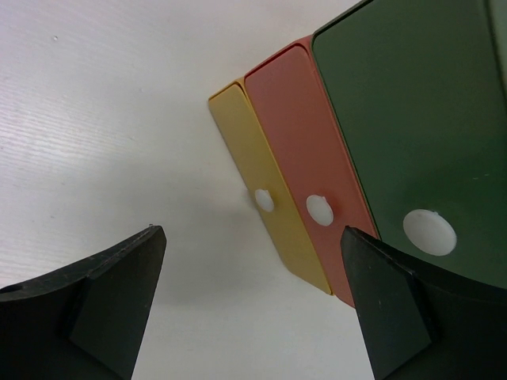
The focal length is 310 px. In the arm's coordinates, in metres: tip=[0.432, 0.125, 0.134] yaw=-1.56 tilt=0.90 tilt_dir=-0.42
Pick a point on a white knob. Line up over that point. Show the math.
White knob: at (430, 233)
Spot straight below the gripper: (181, 204)
Offset right in the picture ≈ 0.055 m
Offset up in the picture ≈ 0.003 m
Picture right, in the arm's axes = (cos(yaw), sin(yaw)) = (cos(-1.56), sin(-1.56)) = (0.011, -1.000)
Picture up, in the arm's axes = (-sin(yaw), cos(yaw)) = (1.000, 0.011)
Move = offset right · picture right + offset up · picture up = 0.055 · (0.011, -1.000) + 0.003 · (1.000, 0.011) = (0.004, -0.055) m
Goal = tip + move = (0.432, 0.125) + (0.004, -0.055) = (0.436, 0.070) m
Distance to move = √(0.004² + (-0.055)²) = 0.055 m
Lined up before moving (within 0.02 m)? 0.055 ≥ 0.02, so no
